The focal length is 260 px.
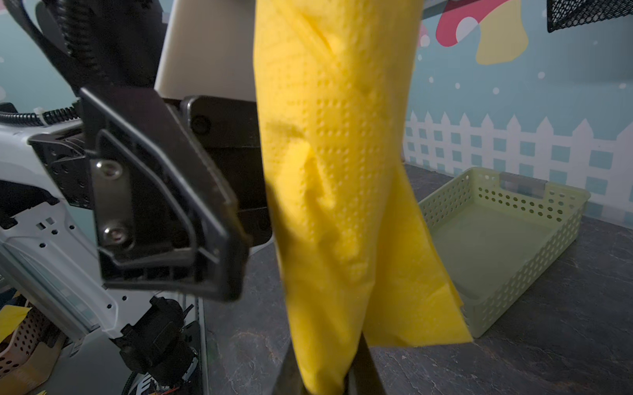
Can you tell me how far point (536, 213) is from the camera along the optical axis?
474 millimetres

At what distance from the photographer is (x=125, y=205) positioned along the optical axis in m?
0.091

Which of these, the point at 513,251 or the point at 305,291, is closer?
the point at 305,291

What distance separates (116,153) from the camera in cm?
8.7

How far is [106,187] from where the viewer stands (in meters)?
0.089

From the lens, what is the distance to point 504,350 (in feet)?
1.114

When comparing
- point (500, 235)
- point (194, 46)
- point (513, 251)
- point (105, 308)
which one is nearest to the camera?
point (194, 46)

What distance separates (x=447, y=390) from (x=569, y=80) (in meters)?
0.517

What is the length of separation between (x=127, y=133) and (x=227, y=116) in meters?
0.047

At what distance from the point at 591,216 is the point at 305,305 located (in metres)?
0.689

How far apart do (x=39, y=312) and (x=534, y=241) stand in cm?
107.3

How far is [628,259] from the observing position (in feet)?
1.226

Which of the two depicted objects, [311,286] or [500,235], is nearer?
[311,286]

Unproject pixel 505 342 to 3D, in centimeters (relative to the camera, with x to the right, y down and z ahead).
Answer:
(25.8, 18.5, 34.7)

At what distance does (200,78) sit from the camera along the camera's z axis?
0.373 feet

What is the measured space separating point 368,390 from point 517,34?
64.7 centimetres

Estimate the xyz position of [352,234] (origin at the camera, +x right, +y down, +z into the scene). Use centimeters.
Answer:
(0.8, 0.8, 6.0)

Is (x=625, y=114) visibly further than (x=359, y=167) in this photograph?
Yes

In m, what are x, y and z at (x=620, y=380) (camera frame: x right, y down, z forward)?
(0.338, 0.191, 0.278)

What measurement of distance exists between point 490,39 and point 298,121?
66.0cm

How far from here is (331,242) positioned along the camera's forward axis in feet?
0.200

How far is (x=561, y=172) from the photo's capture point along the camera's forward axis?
0.505 m

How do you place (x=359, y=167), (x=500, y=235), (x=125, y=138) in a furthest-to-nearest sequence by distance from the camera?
1. (x=500, y=235)
2. (x=125, y=138)
3. (x=359, y=167)
